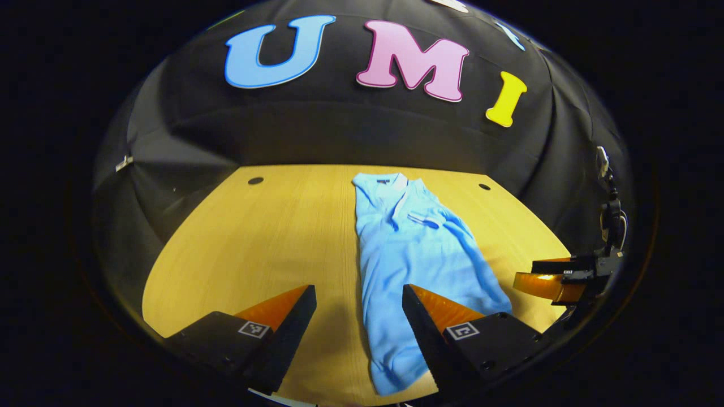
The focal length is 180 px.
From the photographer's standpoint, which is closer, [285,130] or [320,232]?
[320,232]

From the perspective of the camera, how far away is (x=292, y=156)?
0.57 m

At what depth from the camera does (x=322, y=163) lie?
23.87 inches

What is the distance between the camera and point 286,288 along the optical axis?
228 millimetres

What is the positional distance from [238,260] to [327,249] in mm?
167

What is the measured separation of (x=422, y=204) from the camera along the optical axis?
422mm

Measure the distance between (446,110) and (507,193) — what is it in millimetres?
440

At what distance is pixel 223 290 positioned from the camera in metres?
0.20

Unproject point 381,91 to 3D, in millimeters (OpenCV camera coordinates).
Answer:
(63, -392, 433)

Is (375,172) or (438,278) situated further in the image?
(375,172)

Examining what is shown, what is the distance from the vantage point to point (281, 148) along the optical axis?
1.779 ft

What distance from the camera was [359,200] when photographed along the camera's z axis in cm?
43.8

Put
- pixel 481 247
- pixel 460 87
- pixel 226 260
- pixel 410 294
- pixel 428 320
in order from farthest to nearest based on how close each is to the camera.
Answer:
pixel 460 87, pixel 481 247, pixel 226 260, pixel 410 294, pixel 428 320

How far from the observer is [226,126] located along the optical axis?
417mm

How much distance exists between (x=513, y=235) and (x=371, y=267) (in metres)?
0.40

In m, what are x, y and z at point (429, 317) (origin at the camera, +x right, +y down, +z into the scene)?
(0.042, 0.077, 0.085)

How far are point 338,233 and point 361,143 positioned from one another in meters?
0.38
